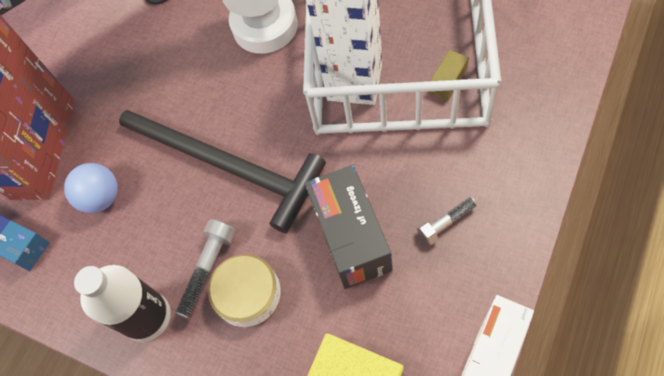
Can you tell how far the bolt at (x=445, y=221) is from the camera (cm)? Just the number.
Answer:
78.9
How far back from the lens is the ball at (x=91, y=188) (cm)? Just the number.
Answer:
81.8
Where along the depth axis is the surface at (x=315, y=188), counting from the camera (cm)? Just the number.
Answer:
77.2
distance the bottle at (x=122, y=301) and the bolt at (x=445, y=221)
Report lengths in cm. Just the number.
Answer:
39.1
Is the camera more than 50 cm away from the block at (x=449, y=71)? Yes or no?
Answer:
yes
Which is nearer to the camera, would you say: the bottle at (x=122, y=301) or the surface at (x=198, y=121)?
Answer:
bottle at (x=122, y=301)
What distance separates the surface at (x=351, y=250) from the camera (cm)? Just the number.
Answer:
73.3
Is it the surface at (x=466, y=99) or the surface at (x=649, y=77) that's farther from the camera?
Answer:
surface at (x=649, y=77)
